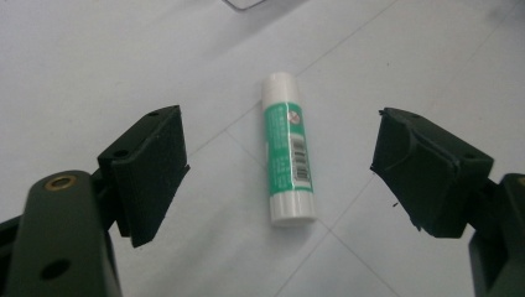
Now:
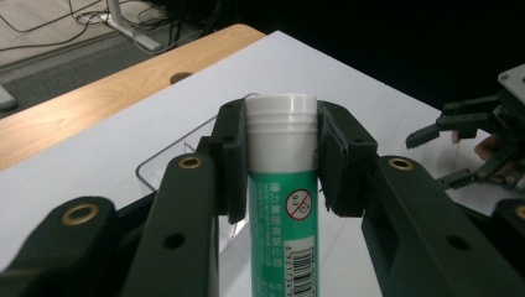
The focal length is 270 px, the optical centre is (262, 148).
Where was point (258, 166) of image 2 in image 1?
moved
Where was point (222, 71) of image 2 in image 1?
out of view
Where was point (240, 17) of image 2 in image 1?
out of view
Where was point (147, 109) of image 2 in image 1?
out of view
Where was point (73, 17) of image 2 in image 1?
out of view
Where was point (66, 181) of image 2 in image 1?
out of view
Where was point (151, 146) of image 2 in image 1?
out of view
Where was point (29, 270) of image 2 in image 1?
on the gripper
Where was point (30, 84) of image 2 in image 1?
out of view
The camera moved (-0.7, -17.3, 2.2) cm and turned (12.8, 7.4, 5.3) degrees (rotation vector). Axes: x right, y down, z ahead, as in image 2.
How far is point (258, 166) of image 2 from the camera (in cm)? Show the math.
Match in image 1: it moved, so can't triangulate
Estimated depth ~ 8.1 cm
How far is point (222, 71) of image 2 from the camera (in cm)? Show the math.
Match in image 1: out of view, so can't triangulate
Estimated depth ~ 43.6 cm
